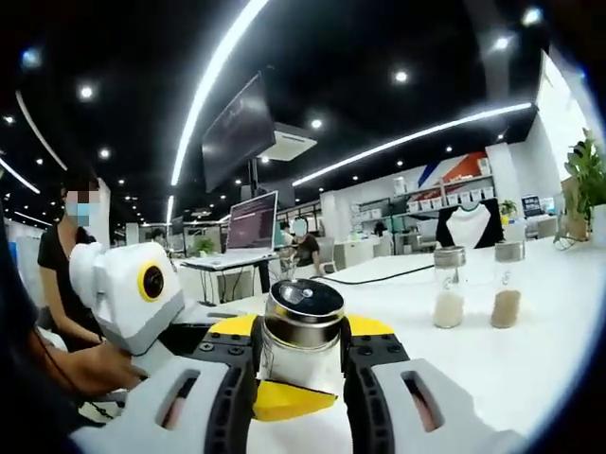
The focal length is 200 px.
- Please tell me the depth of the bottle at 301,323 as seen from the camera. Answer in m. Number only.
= 0.087
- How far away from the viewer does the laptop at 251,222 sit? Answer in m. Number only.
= 0.838
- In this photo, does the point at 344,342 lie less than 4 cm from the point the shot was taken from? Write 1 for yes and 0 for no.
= 0
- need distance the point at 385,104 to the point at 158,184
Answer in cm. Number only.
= 560.7
